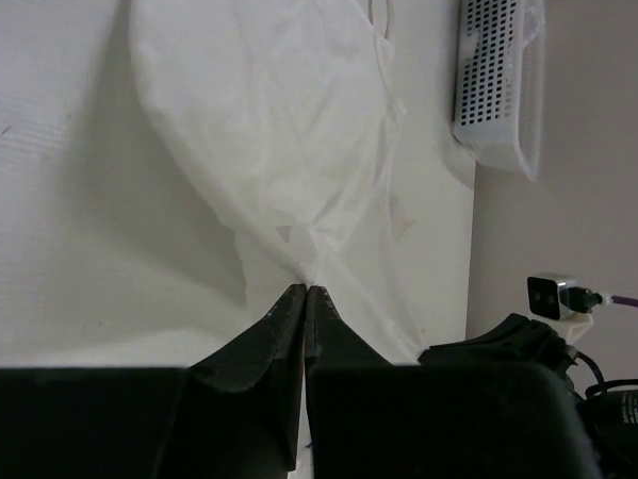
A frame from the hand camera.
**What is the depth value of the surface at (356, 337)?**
9.4 centimetres.

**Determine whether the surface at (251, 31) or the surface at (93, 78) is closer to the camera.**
The surface at (93, 78).

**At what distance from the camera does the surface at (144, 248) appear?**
24.0 centimetres.

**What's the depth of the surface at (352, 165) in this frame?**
42.3 centimetres.

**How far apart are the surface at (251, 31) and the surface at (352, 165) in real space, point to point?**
16.4 centimetres.

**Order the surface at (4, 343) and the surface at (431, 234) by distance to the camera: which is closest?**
The surface at (4, 343).

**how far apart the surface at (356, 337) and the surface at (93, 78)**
20.1 centimetres.

